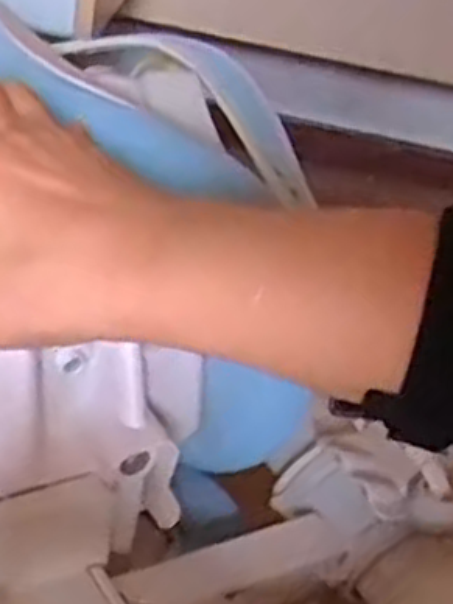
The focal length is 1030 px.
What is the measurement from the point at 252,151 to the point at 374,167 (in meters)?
1.205

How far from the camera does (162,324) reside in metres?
0.309

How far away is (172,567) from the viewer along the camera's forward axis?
494mm

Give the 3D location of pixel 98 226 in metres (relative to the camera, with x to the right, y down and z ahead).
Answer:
(-0.040, -0.023, 0.318)

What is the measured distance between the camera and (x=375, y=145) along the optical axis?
171.9cm

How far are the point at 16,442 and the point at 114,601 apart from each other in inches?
3.44

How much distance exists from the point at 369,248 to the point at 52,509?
0.749 ft

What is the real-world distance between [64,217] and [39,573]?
0.218 meters

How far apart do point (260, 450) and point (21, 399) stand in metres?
0.189

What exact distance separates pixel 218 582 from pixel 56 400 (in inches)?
4.96

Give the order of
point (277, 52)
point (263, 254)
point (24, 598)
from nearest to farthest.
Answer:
point (263, 254) → point (24, 598) → point (277, 52)

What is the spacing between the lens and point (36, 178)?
0.332m

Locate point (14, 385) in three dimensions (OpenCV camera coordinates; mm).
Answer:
(-92, 36, 444)

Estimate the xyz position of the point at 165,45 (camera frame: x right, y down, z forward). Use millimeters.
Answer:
(-36, -153, 609)

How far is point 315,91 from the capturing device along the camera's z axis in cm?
165.1

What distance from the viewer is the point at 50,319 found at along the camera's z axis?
31.9cm

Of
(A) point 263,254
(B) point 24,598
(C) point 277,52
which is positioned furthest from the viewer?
(C) point 277,52

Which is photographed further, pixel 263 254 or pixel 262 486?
pixel 262 486

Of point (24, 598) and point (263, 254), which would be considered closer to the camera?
point (263, 254)

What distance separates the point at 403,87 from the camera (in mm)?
1573

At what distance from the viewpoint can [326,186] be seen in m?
1.762

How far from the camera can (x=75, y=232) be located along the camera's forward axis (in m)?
0.319

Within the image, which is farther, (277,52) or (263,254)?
(277,52)
